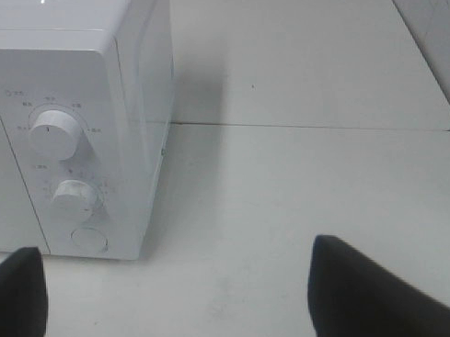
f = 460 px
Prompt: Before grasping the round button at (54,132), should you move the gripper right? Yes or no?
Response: No.

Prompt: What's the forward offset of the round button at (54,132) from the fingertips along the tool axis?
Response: 177mm.

